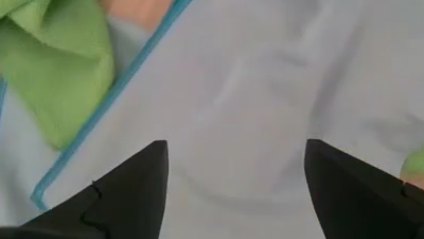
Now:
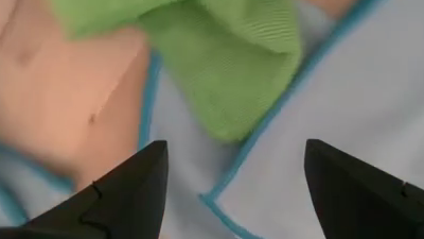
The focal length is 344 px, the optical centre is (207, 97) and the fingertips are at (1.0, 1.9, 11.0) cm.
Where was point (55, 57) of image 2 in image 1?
out of view
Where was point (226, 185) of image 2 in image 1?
[49, 184]
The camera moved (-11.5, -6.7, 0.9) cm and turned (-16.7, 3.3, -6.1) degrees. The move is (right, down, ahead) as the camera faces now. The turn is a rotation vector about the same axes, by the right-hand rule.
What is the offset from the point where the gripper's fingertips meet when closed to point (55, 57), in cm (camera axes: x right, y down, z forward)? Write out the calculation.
Match in image 1: out of view, so can't triangulate
Depth by eye ~ 19.3 cm
Right of the camera = (x - centre x) * depth / focal length = (55 - 207) * 19.3 / 344 = -8.5 cm
Down from the camera = (y - centre y) * depth / focal length = (57 - 97) * 19.3 / 344 = -2.2 cm
From the fingertips = (right, down, depth) - fingertips = (-8.5, -2.2, 19.3) - (1.0, 1.9, 11.0) = (-9.5, -4.1, 8.3) cm
Is that point where the fingertips would close? no
